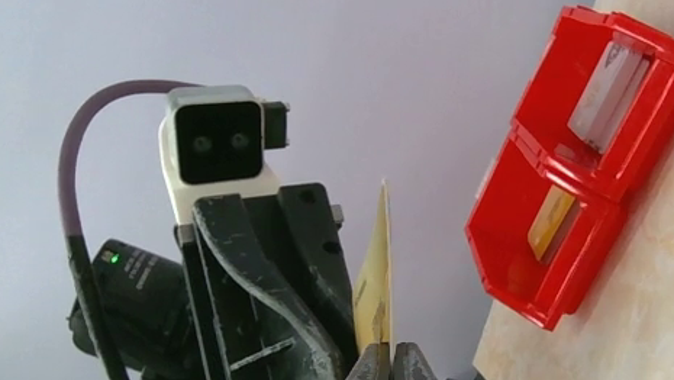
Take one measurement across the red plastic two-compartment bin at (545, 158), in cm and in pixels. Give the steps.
Real size ≈ 24.4 cm
Edges: (508, 306), (643, 23)
Size in the image = √((643 - 508)² + (306 - 23)²) = 314 px
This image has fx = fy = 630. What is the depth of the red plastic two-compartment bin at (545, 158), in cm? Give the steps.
Distance from the camera = focal length × real size / size in the image = 630 × 24.4 / 314 = 49.0 cm
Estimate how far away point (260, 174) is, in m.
0.319
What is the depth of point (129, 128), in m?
0.725
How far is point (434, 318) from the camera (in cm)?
81.7
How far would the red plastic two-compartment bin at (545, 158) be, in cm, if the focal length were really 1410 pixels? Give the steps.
Distance from the camera = focal length × real size / size in the image = 1410 × 24.4 / 314 = 109.6 cm
